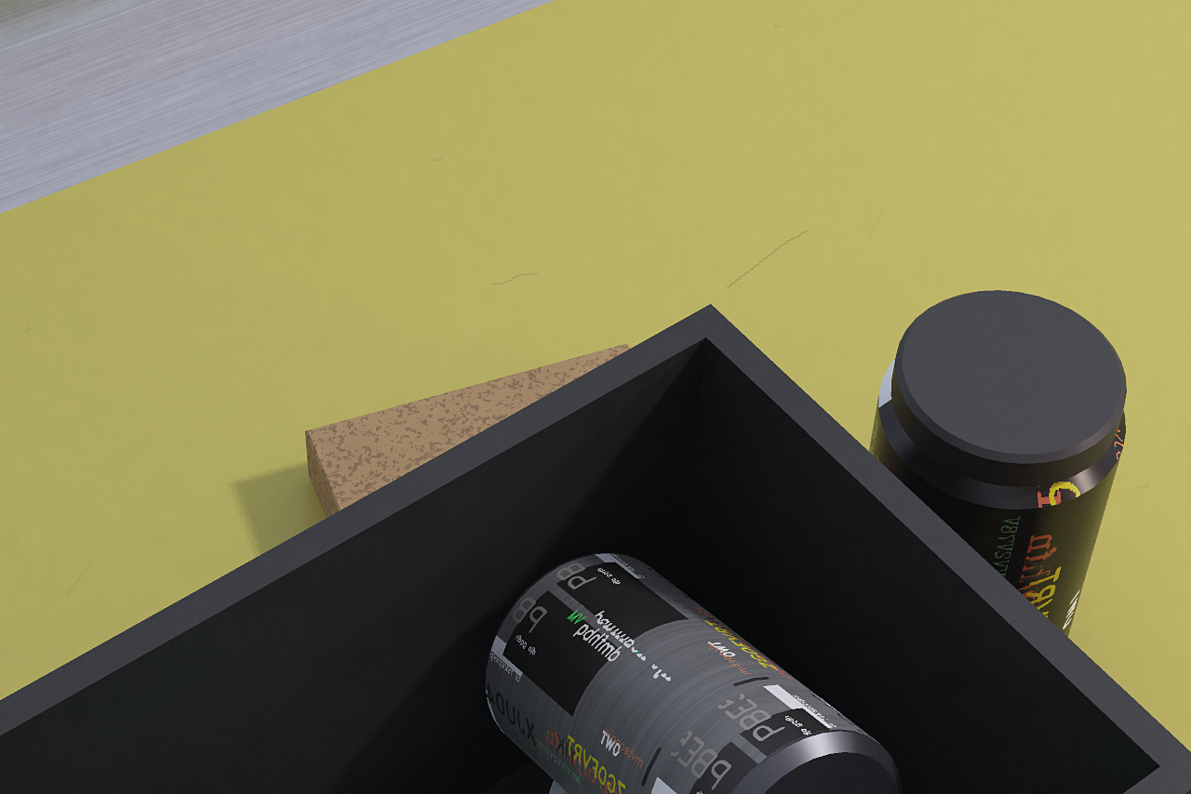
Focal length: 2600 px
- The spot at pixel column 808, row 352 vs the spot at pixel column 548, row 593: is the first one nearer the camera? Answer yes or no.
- No
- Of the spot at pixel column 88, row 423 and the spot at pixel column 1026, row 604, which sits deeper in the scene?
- The spot at pixel column 88, row 423
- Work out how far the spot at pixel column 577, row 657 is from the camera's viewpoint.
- Around 72.8 cm
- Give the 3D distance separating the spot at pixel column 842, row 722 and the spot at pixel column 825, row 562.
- Around 7.4 cm
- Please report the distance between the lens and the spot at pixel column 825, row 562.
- Around 75.1 cm
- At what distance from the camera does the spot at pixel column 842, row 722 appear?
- Around 68.8 cm
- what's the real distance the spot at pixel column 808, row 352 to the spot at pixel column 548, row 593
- Around 25.3 cm
